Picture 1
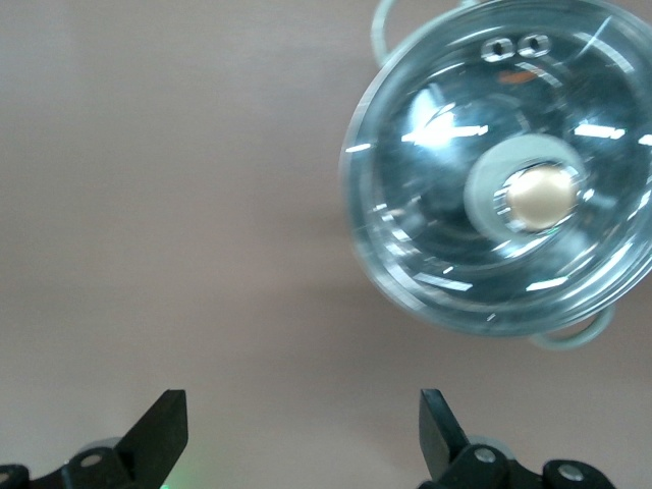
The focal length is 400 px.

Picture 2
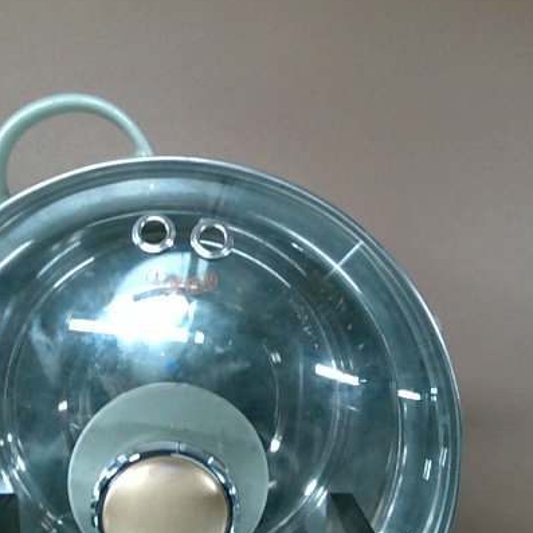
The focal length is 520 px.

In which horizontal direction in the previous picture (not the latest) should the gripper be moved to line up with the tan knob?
right
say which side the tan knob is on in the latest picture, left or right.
left
